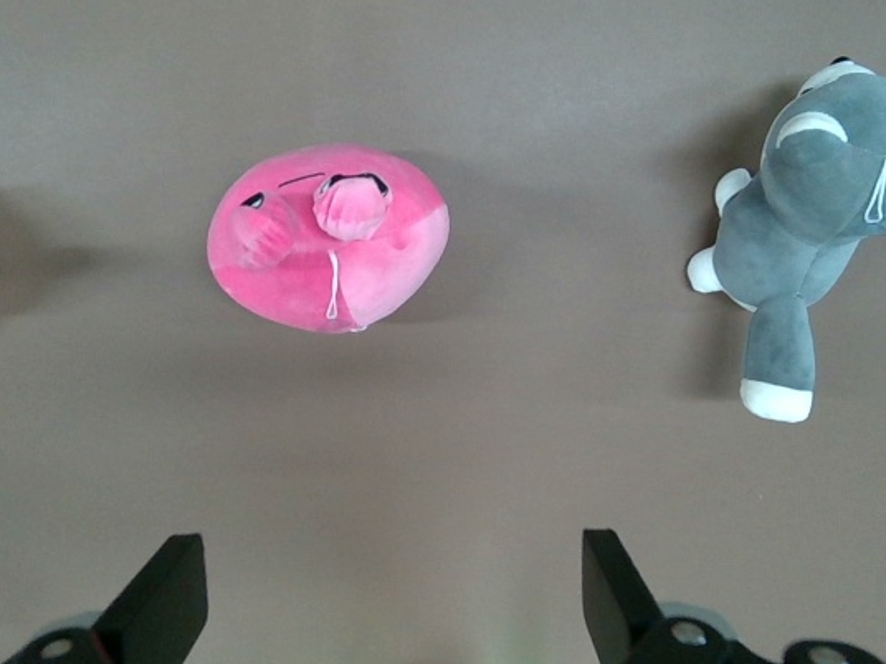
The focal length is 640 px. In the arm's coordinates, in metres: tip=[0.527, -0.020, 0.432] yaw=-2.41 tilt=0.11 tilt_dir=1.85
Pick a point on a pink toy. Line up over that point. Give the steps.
Pink toy: at (329, 237)
Going straight down, the gripper lands at: (443, 273)
Error right in the picture ~ -0.072 m
Error up in the picture ~ 0.050 m
Picture right, in the arm's axes = (cos(yaw), sin(yaw)) = (cos(-2.41), sin(-2.41)) = (-0.744, -0.668)
Picture up, in the arm's axes = (-sin(yaw), cos(yaw)) = (0.668, -0.744)
Move = error right * picture right + error up * picture up = -0.072 * (-0.744, -0.668) + 0.050 * (0.668, -0.744) = (0.087, 0.011) m
Target = tip + move = (0.527, -0.020) + (0.087, 0.011) = (0.614, -0.009) m
Distance to move = sqrt(0.087**2 + 0.011**2) = 0.088 m
Lined up to begin with (within 0.02 m)? 0.088 >= 0.02, so no
